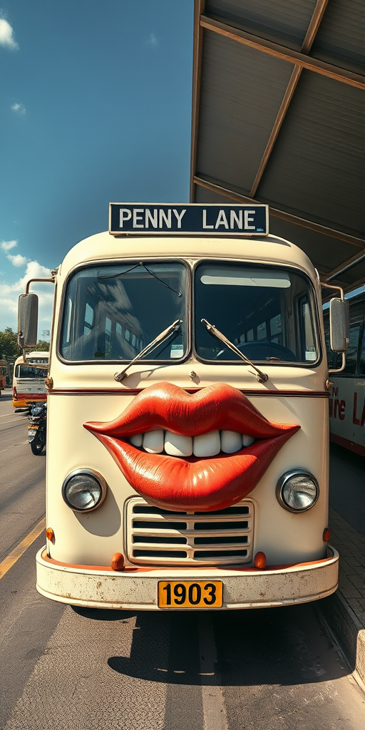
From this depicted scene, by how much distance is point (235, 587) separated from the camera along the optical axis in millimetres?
3064

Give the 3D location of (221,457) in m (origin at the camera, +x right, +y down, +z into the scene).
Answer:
(0.24, 0.56, 3.20)

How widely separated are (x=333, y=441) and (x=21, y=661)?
9374mm

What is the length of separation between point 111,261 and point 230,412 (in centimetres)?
142

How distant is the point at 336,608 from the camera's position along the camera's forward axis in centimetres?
387

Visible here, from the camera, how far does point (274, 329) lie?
12.2 ft

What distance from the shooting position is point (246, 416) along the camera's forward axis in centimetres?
317

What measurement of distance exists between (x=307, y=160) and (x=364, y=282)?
9.76 feet

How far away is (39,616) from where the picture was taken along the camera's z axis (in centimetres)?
411

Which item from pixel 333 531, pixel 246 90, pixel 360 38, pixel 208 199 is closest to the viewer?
pixel 333 531

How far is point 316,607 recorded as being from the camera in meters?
4.31

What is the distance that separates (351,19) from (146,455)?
7.76 meters

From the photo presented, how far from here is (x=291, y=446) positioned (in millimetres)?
3371

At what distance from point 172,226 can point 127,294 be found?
2.13 feet

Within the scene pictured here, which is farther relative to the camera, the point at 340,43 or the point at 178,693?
the point at 340,43

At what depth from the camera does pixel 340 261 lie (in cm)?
1678

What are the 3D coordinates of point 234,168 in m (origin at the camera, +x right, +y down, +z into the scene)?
(1.30, -4.89, 13.06)

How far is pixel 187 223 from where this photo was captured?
3.91 meters

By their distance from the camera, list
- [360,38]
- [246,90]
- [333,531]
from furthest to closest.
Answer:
1. [246,90]
2. [360,38]
3. [333,531]

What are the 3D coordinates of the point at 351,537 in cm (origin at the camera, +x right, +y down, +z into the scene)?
(172, 175, 533)

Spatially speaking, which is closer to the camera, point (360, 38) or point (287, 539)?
point (287, 539)

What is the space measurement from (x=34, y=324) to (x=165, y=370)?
1274 mm

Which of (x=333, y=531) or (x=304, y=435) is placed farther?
(x=333, y=531)
